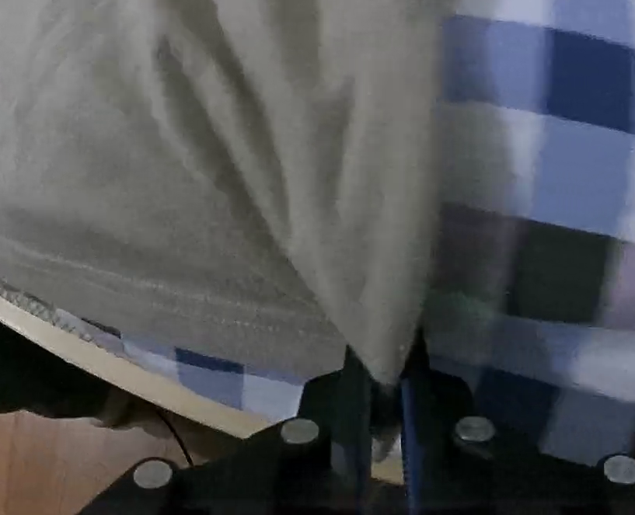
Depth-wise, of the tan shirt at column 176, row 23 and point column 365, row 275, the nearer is point column 365, row 275.
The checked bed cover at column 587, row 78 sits 95 mm from the camera.
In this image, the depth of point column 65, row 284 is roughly 164 mm.
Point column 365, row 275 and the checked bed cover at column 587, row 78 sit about 71 mm from each other.
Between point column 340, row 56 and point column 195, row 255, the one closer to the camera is point column 340, row 56.
